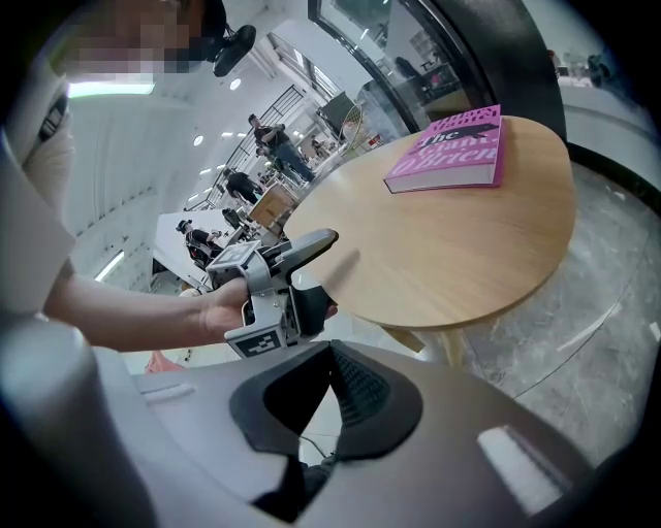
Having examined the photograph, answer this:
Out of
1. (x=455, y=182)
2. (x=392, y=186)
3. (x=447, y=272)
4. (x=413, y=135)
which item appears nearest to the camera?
(x=447, y=272)

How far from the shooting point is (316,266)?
0.267 metres

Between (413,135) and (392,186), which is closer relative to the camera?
(392,186)

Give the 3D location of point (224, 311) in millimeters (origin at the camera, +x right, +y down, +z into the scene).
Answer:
(-123, 56, 159)

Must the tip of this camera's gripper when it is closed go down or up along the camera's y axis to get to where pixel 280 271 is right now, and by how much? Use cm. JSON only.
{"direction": "up", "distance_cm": 4.4}

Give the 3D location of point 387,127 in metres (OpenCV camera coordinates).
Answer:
(0.530, -1.250, 1.104)

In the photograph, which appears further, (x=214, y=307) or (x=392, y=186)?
(x=392, y=186)

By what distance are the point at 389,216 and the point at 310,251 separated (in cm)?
12.3

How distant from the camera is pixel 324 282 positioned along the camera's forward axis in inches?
8.74

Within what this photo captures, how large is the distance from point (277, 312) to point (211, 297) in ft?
0.324

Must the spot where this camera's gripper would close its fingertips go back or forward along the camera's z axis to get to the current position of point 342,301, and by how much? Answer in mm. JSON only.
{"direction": "forward", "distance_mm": 68}

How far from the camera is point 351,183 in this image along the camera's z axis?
0.439 metres

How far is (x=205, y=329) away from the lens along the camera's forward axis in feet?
0.513

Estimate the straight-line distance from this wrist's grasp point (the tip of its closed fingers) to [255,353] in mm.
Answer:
77

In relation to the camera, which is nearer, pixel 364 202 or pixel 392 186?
pixel 392 186

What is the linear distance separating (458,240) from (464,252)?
14 millimetres

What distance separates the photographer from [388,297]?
137 millimetres

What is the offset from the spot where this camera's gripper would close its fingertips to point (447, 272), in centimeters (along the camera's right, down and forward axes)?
(10.3, -4.6, 0.3)

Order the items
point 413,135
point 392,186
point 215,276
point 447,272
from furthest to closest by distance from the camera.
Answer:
point 413,135 > point 392,186 > point 215,276 > point 447,272

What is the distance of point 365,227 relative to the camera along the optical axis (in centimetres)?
23.8

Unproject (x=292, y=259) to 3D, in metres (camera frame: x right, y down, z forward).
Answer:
(-0.045, -0.006, 0.185)

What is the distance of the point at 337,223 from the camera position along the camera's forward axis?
32.1 centimetres

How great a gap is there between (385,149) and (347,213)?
34.8cm

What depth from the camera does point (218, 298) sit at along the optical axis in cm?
16.3

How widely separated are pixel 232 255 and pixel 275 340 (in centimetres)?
13.2

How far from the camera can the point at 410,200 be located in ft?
0.645
